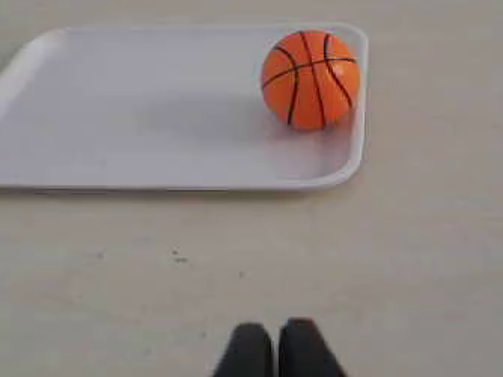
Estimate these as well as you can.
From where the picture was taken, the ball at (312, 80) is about 42 centimeters away.
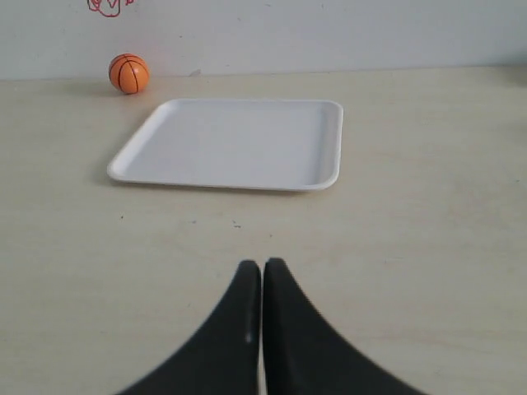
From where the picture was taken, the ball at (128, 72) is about 62 centimeters away.
